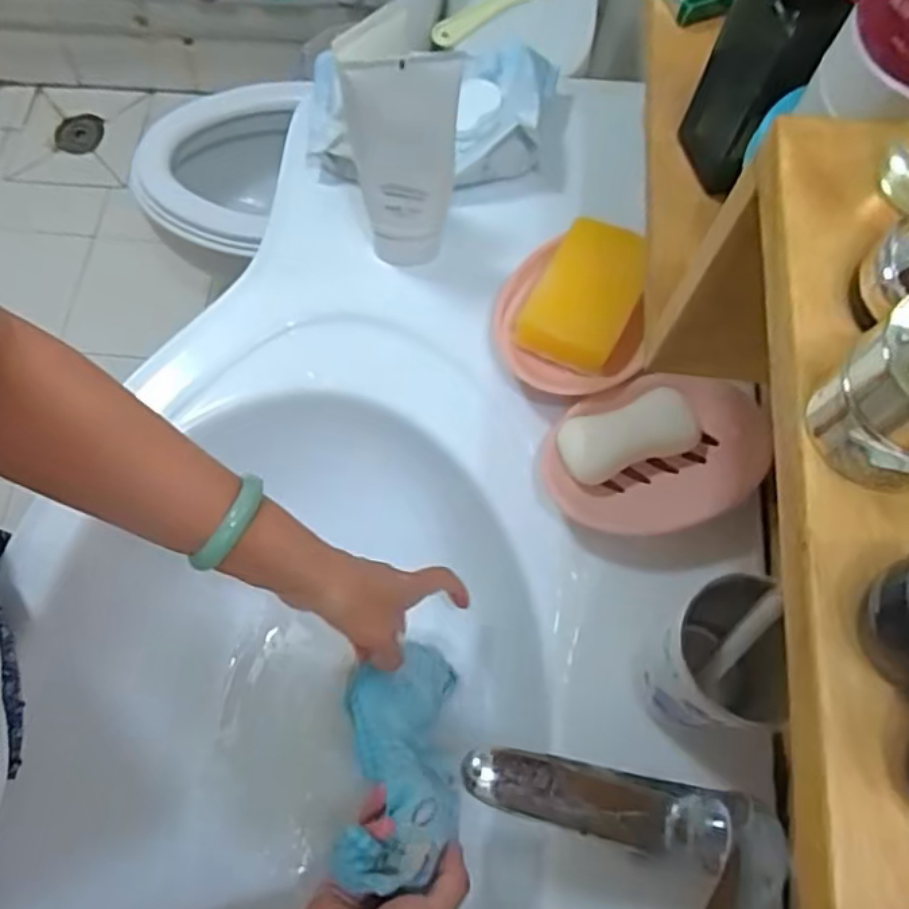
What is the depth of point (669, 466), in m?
0.505
